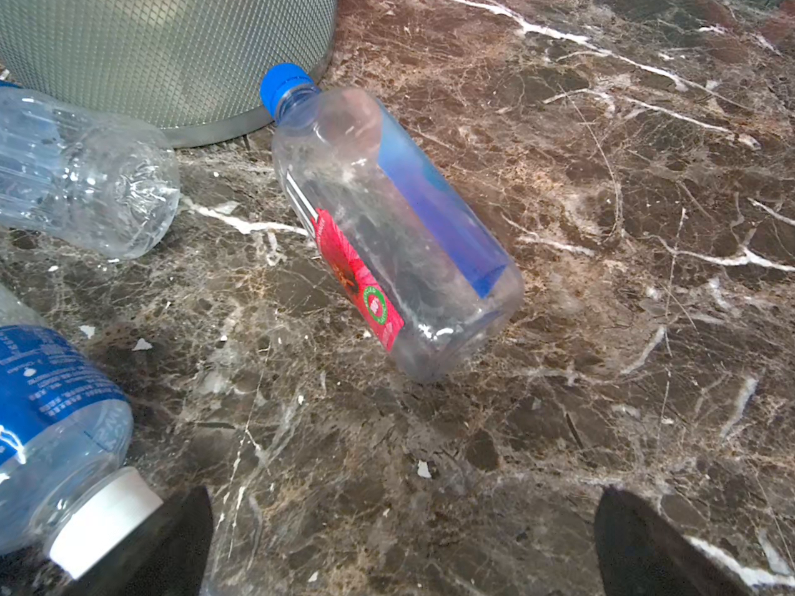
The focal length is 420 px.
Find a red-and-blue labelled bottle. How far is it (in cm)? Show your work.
Pixel: (390, 223)
Opposite edges: (319, 254), (431, 162)
Size in the image = sqrt((431 - 319)**2 + (254 - 162)**2) = 145 px
Actual size ~ 6.6 cm
Distance from the camera = focal length * actual size / size in the image = 420 * 6.6 / 145 = 19.1 cm
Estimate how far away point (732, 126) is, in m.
0.325
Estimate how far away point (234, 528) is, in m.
0.181
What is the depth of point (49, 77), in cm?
21.6
